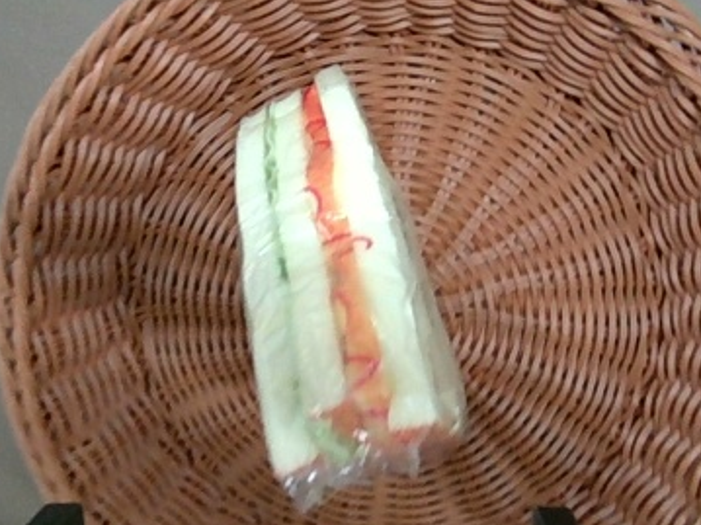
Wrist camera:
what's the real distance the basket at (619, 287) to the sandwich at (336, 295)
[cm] Looks like 13.9 centimeters.
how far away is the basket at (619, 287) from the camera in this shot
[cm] It's roughly 30.0 centimeters from the lens.
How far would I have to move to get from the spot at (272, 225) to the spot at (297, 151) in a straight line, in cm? Looks like 3.1 centimeters.
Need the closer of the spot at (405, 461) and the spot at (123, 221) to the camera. The spot at (405, 461) sits closer.
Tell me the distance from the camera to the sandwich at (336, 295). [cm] 21.8 centimeters or so.
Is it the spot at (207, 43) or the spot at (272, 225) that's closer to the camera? It looks like the spot at (272, 225) is nearer.
